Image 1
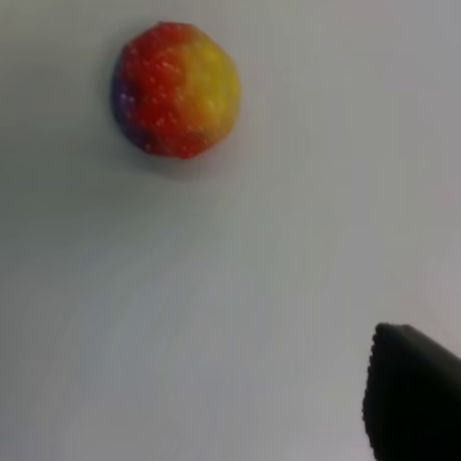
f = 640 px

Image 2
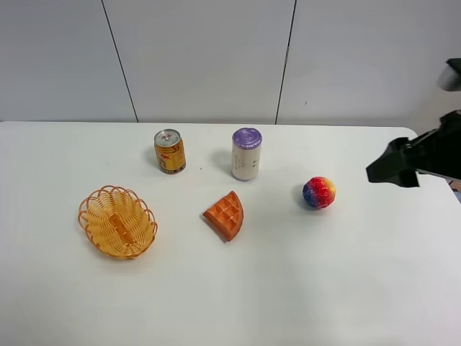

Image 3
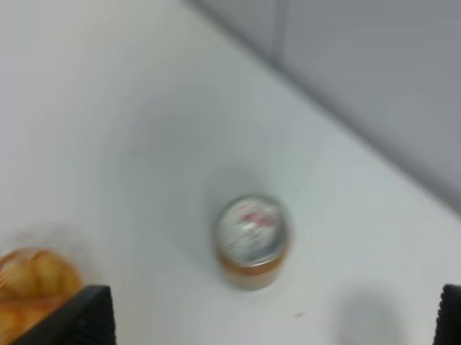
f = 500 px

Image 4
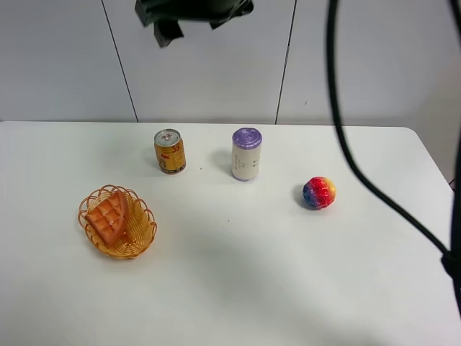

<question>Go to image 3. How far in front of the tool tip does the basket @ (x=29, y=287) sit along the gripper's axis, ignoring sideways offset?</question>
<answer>I'd say 28.4 centimetres.</answer>
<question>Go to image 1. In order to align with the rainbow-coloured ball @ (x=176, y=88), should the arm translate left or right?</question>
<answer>Right, I think.</answer>
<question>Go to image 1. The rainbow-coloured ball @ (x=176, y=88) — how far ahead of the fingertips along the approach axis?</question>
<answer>About 20.5 centimetres.</answer>
